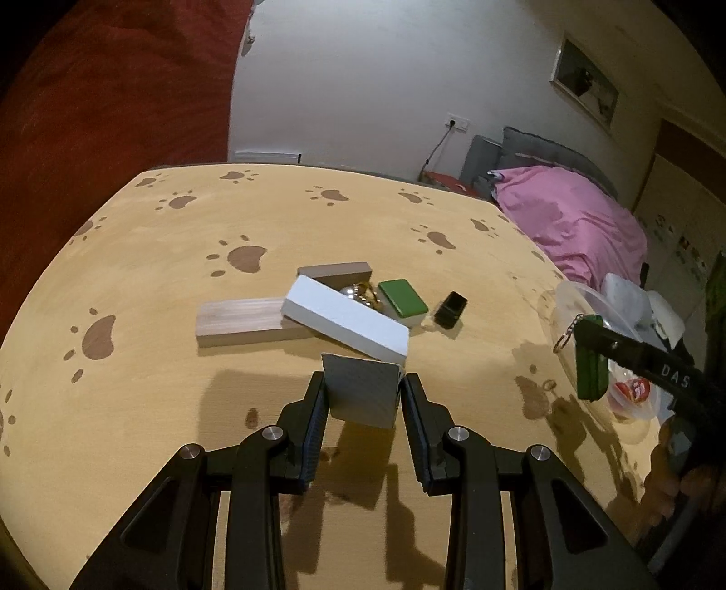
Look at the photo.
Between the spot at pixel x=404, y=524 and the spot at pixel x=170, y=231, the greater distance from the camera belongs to the spot at pixel x=170, y=231.
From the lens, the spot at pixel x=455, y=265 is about 0.323 meters away.
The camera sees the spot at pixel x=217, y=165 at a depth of 0.413 meters.
